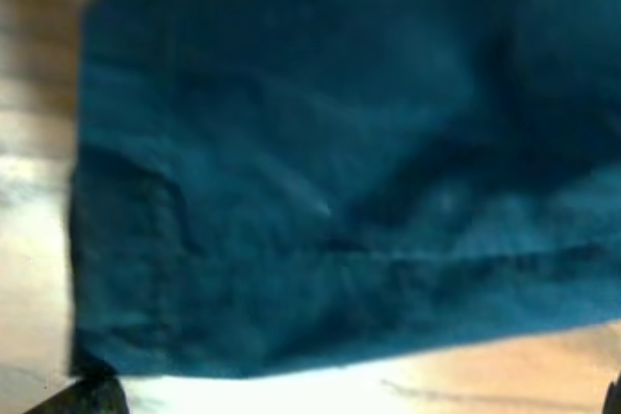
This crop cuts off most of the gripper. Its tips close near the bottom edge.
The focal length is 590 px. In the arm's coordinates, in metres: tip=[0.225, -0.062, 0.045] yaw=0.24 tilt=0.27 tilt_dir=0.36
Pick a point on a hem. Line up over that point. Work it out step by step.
Hem: pixel (326, 285)
Going straight down, the gripper lands at: (303, 236)
Error right in the image ~ 0.005 m
Error up in the image ~ -0.016 m
Image right, in the arm's axes = (cos(yaw), sin(yaw)) = (cos(0.24), sin(0.24)) = (0.971, 0.238)
Image up, in the arm's axes = (-sin(yaw), cos(yaw)) = (-0.238, 0.971)
Move = error right * image right + error up * image up = 0.005 * (0.971, 0.238) + (-0.016) * (-0.238, 0.971) = (0.009, -0.014) m
Goal = tip + move = (0.225, -0.062) + (0.009, -0.014) = (0.234, -0.076) m
Length of the move = sqrt(0.009**2 + (-0.014)**2) = 0.017 m
Lined up before the move (within 0.02 m)? 0.017 < 0.02, so yes
